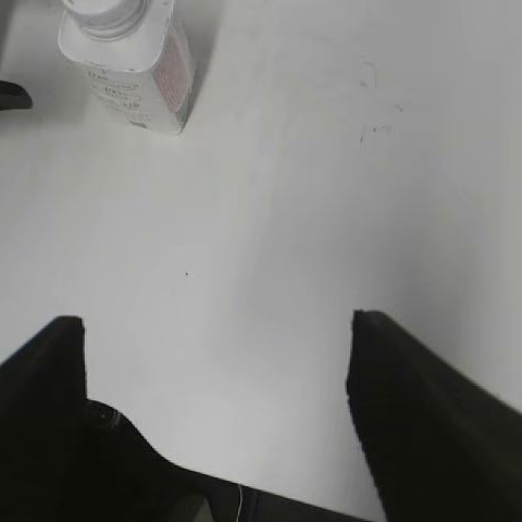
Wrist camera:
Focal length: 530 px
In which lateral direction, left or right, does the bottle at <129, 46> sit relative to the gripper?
Left
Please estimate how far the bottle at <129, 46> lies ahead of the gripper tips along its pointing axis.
Approximately 192 millimetres
